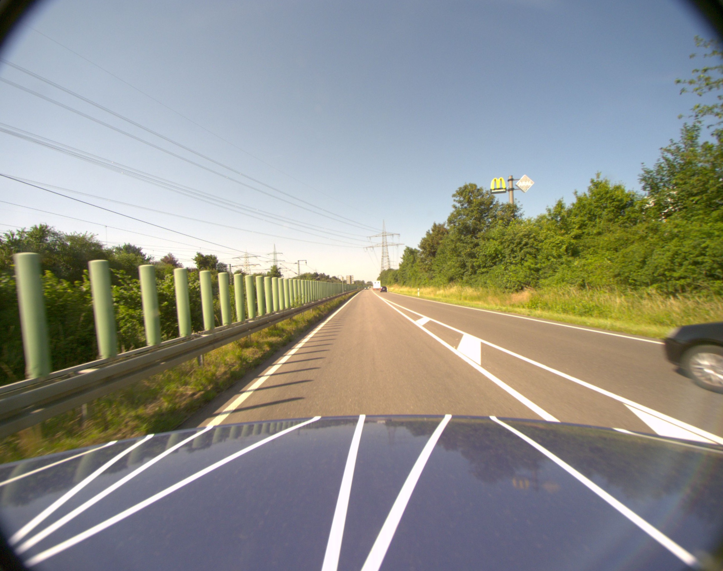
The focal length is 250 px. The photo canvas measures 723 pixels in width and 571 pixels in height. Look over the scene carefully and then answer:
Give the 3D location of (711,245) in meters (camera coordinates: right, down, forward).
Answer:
(10.79, -1.33, 7.86)

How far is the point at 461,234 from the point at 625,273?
1460 centimetres

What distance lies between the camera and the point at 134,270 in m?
40.9

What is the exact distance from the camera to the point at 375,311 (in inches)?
642

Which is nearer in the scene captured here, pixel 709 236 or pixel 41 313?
pixel 41 313

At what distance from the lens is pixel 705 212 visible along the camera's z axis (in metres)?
8.78

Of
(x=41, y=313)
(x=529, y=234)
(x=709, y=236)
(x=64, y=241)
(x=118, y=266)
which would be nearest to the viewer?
(x=41, y=313)

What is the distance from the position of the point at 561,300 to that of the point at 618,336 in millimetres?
6151

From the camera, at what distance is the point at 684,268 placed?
885cm

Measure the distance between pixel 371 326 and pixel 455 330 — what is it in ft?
10.8

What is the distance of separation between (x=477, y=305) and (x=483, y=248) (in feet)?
21.1

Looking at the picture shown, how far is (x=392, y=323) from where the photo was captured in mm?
11005

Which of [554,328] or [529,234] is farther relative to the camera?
[529,234]

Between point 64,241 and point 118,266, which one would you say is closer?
point 64,241

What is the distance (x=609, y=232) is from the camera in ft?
43.9

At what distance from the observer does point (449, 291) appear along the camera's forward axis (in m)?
31.0

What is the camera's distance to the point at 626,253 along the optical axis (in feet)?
36.1

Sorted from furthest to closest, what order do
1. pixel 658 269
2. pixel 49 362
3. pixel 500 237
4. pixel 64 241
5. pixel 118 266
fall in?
1. pixel 118 266
2. pixel 64 241
3. pixel 500 237
4. pixel 658 269
5. pixel 49 362

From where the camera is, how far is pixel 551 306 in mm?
12948

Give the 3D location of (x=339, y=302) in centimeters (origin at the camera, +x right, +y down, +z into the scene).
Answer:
(-214, 134, 2356)

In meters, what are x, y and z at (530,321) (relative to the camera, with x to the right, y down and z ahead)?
(7.01, 1.39, 10.59)

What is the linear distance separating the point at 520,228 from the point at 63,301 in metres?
22.3

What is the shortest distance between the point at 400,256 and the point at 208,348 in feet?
219
